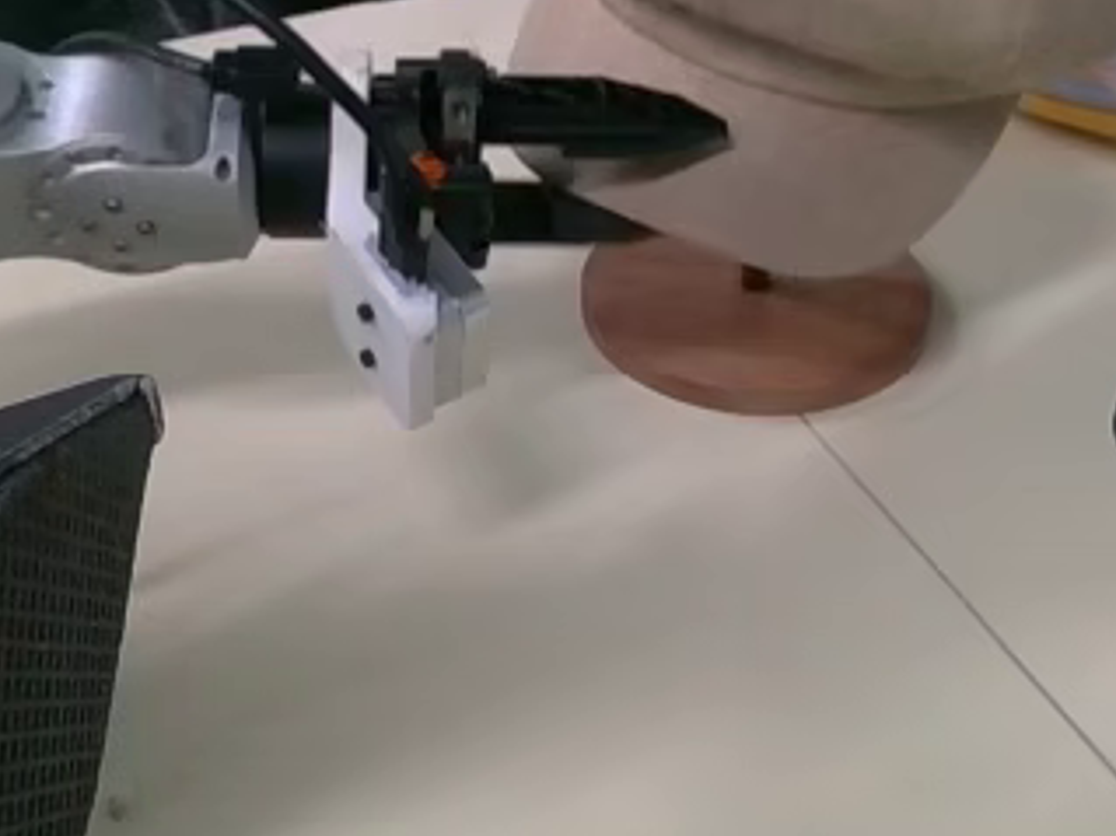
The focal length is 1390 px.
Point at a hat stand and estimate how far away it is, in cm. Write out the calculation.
Location: (753, 327)
Opposite edges: (582, 316), (923, 346)
Size in the image = sqrt((923 - 582)^2 + (346 - 316)^2) = 342 px
Actual size ≈ 13.3 cm
Distance from the camera = focal length * actual size / size in the image = 1390 * 13.3 / 342 = 54.1 cm
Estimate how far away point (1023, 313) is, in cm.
56.1
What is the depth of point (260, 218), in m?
0.41
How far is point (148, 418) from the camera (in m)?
0.10
